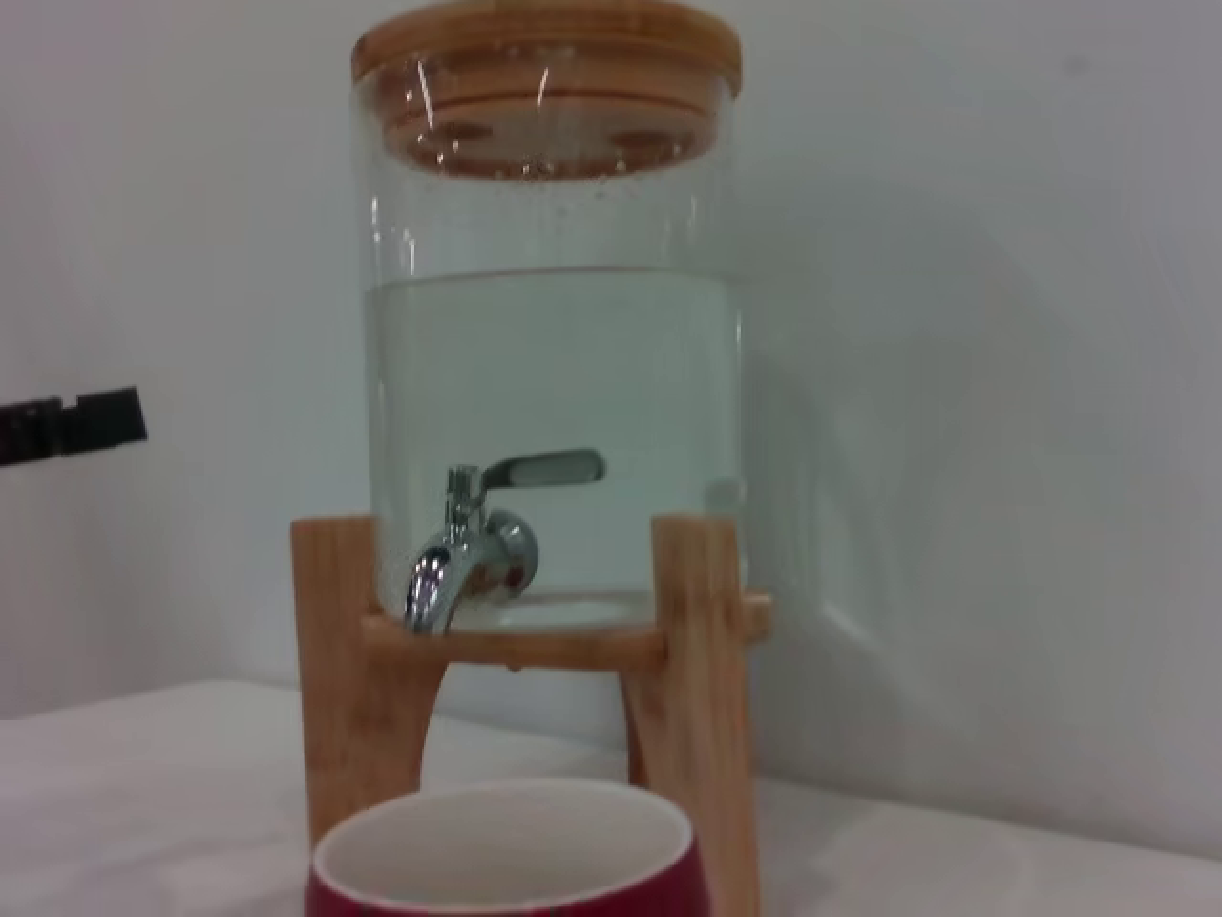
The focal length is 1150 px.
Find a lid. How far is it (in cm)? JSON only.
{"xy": [482, 86], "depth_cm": 40.1}
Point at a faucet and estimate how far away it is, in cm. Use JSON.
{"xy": [485, 553], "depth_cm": 38.7}
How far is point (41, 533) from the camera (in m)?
1.02
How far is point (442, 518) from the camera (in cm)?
40.8
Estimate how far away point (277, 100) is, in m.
0.76
